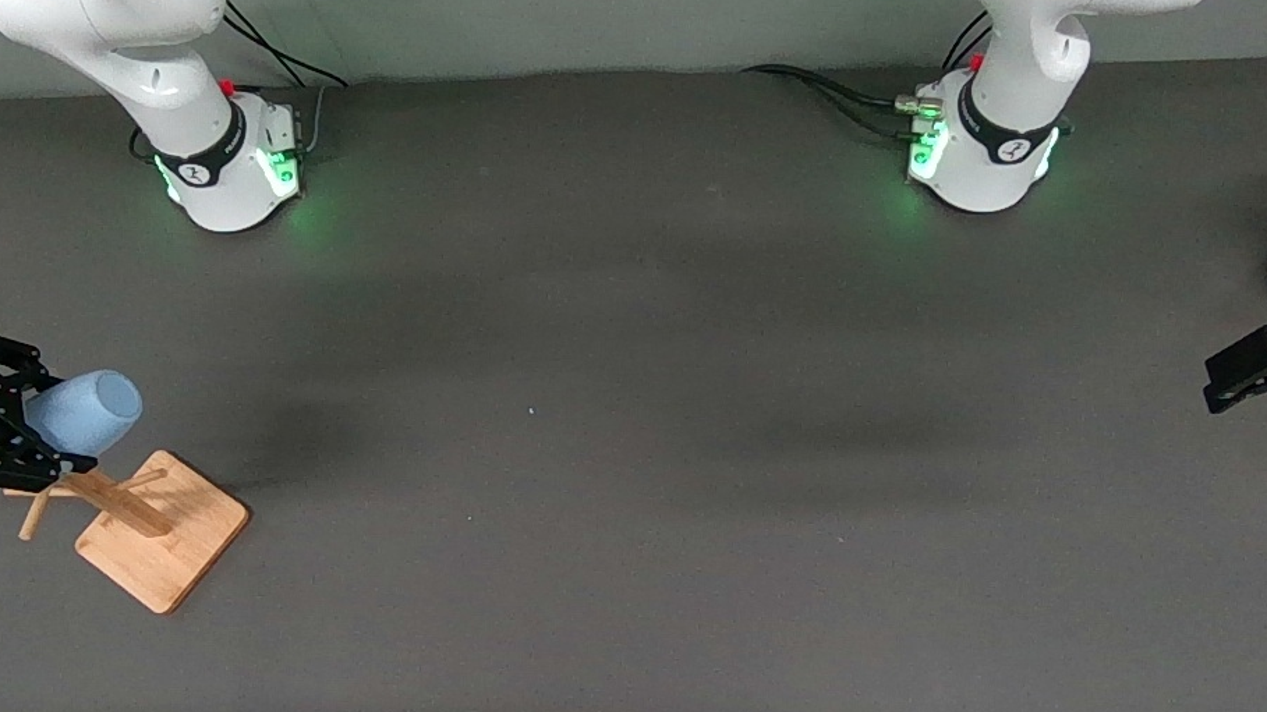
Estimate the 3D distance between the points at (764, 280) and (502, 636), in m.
0.576
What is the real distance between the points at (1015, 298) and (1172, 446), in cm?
26.0
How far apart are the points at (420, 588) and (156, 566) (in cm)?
31.7
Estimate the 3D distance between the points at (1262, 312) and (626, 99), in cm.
88.3
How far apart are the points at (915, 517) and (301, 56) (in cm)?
105.5
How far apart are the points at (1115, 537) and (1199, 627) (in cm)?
12.8
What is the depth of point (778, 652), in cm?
103.3
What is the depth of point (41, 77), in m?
1.372
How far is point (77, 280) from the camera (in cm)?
125.2
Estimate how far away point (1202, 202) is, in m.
1.218
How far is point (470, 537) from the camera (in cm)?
109.8
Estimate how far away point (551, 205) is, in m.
1.247
